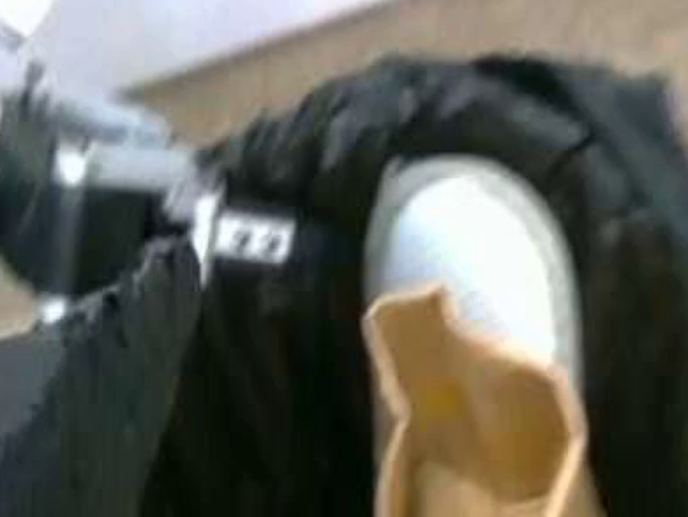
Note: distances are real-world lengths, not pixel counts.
<question>Say how far point 517,0 is from point 498,4.</question>
<answer>24 millimetres</answer>
<question>Can you tell if point 517,0 is more than 2200 millimetres away from the camera?</question>
<answer>nope</answer>
<question>For this image, determine the depth of point 498,4.</question>
<answer>961 millimetres</answer>
<question>Give the depth of point 627,32 relative to the camera.</question>
<answer>944 millimetres</answer>
<question>How far back from the lens is point 191,50?</question>
<answer>859 millimetres</answer>
